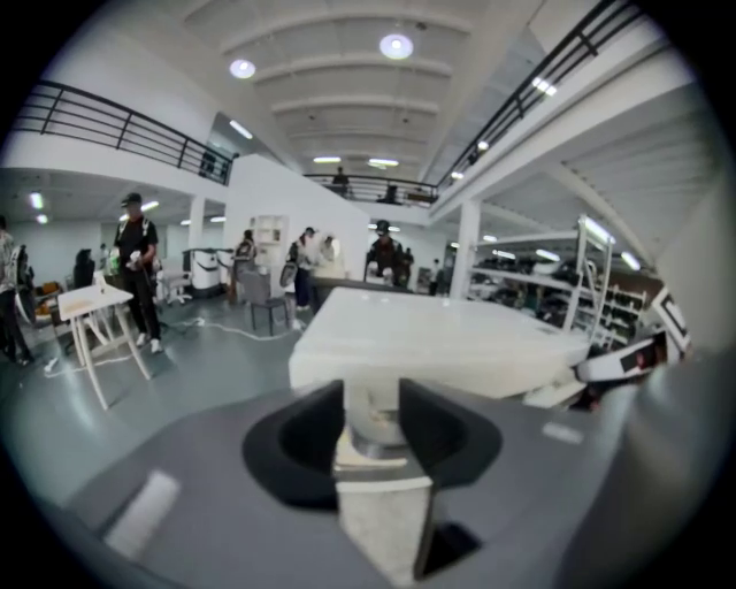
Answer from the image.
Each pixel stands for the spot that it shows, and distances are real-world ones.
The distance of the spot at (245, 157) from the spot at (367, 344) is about 541 cm.
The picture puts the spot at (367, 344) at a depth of 14 cm.
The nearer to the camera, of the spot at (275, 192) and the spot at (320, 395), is the spot at (320, 395).
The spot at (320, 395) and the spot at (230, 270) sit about 428 cm from each other.
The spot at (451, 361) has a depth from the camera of 13 cm.
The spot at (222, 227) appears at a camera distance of 346 cm.
